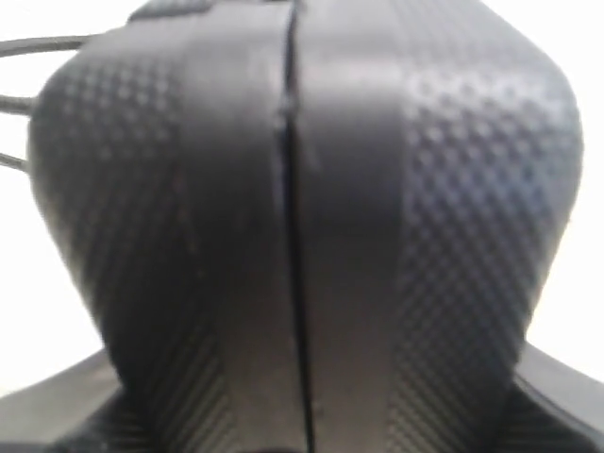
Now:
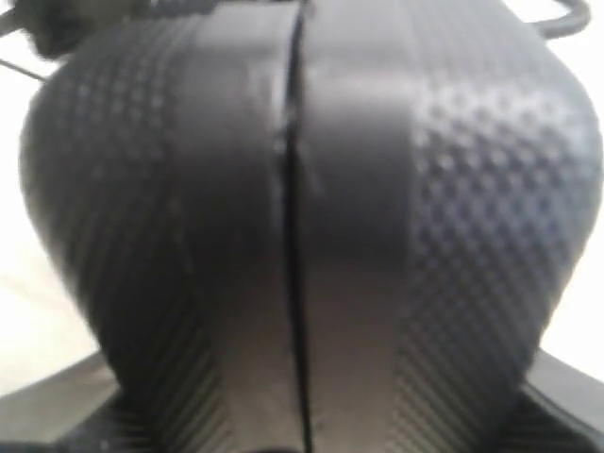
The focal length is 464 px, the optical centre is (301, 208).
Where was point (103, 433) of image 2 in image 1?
on the gripper
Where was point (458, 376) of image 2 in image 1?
on the gripper
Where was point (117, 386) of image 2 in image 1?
on the gripper
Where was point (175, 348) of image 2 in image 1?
on the gripper
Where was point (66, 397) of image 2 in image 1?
on the gripper
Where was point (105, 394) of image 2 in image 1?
on the gripper
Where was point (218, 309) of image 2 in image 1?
on the gripper
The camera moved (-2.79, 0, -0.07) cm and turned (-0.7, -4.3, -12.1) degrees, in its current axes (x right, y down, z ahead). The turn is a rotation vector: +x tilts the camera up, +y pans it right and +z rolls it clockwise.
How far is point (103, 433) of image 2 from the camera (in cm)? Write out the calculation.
Same point in image 1: it moves with the camera, so can't triangulate
Depth by eye ~ 5.4 cm
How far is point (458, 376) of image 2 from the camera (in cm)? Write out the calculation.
Same point in image 1: it moves with the camera, so can't triangulate
Depth by eye ~ 6.7 cm
